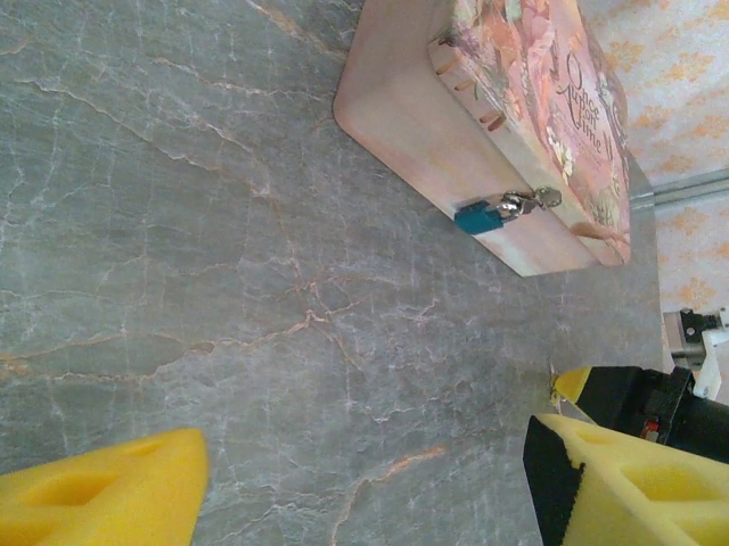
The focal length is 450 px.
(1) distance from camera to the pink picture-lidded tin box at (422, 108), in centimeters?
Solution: about 23.5 cm
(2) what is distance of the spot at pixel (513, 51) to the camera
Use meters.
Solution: about 0.244 m
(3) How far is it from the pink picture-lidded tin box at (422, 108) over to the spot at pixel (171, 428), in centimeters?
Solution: about 19.2 cm
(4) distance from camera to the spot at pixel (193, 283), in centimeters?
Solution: about 19.1 cm
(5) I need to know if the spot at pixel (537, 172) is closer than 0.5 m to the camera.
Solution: yes
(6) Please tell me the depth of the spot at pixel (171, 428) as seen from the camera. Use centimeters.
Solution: about 17.8 cm
